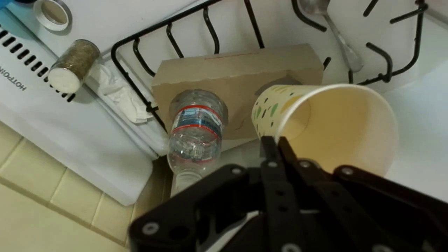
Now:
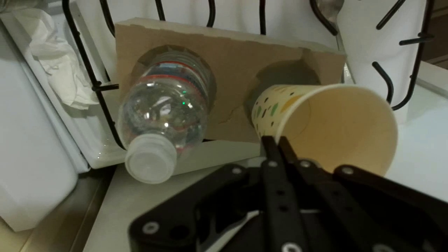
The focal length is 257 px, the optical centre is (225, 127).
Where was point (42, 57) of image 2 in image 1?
[109, 93]
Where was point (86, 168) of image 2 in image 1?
[156, 157]
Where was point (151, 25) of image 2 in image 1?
[174, 81]
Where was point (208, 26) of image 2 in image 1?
[215, 53]
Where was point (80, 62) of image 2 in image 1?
[133, 91]
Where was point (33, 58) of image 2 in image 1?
[103, 95]
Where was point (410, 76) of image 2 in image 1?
[414, 39]
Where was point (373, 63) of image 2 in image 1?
[367, 44]
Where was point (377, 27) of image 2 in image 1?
[364, 14]
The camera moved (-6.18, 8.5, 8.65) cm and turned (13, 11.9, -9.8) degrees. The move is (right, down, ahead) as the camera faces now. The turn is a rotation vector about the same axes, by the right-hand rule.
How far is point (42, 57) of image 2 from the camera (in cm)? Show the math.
In image 1: (109, 93)
Lens distortion: small
Without the rotation = (109, 93) rotated by (-13, -11.9, 9.8) degrees = (43, 125)
Disparity in y = 125 - 57 = 68 px
Pixels from centre = 125 - 127 = -2 px
Depth = (focal length * move down - pixels from centre * move ahead) / disparity = (257 * 8.5 - (-2) * 8.65) / 68 = (2184.5 - (-17.3)) / 68 = 2201.8 / 68 = 32.4 cm
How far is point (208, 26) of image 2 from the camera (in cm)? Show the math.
In image 1: (215, 53)
Lens distortion: small
Without the rotation = (215, 53) rotated by (-13, -11.9, 9.8) degrees = (170, 107)
Disparity in y = 107 - 26 = 81 px
Pixels from centre = 107 - 127 = -20 px
Depth = (focal length * move down - pixels from centre * move ahead) / disparity = (257 * 8.5 - (-20) * 8.65) / 81 = (2184.5 - (-173)) / 81 = 2357.5 / 81 = 29.1 cm
